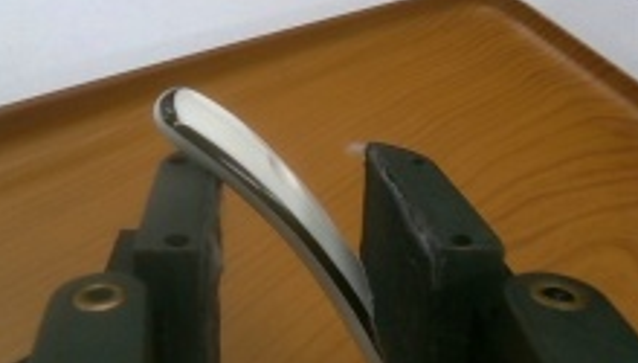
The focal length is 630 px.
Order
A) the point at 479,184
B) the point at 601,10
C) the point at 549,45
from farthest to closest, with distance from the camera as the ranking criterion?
the point at 601,10 → the point at 549,45 → the point at 479,184

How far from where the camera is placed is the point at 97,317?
0.210 ft

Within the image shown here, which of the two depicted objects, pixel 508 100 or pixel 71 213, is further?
pixel 508 100

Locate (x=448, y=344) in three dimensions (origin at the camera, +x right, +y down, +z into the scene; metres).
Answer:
(0.015, 0.020, 0.080)

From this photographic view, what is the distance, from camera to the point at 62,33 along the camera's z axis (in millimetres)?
202

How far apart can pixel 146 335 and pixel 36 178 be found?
4.23 inches

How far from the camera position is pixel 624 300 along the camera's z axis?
23.0 cm

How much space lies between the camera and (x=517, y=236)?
0.750ft

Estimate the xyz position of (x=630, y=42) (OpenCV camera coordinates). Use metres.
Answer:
(0.202, -0.092, 0.440)

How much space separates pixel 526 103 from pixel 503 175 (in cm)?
6.8

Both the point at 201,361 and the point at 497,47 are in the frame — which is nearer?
the point at 201,361

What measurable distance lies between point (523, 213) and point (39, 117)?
17.0 centimetres

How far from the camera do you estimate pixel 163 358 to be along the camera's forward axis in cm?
7.4

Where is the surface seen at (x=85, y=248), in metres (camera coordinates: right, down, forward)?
(-0.057, 0.016, 0.147)

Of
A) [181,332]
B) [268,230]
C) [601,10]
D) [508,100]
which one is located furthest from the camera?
[601,10]

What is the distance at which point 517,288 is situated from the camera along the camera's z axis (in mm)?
74

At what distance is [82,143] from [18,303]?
0.175 ft

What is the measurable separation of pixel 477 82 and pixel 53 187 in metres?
0.20

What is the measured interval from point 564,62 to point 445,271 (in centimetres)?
31.4

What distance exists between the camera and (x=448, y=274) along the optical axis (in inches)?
3.03

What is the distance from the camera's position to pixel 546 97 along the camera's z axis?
318 millimetres

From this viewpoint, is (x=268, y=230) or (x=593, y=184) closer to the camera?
(x=268, y=230)

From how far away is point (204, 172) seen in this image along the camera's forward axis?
0.293 feet
